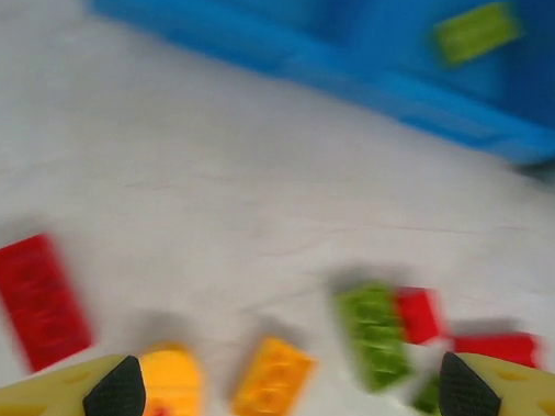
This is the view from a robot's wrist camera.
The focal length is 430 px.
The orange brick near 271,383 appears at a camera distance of 24.3 cm.
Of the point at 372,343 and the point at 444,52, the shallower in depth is the point at 372,343.
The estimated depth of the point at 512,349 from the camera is 29.4 cm.
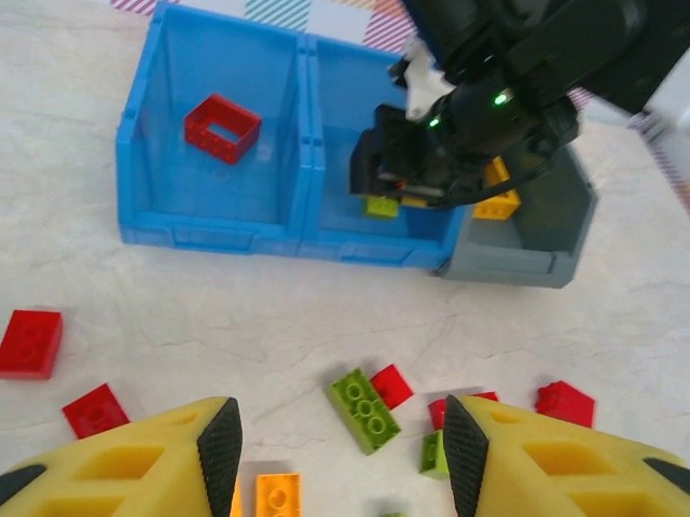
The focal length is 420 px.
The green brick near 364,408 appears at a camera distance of 35.6 cm.
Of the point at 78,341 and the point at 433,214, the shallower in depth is the point at 78,341.
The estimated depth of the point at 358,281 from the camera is 44.0 cm.
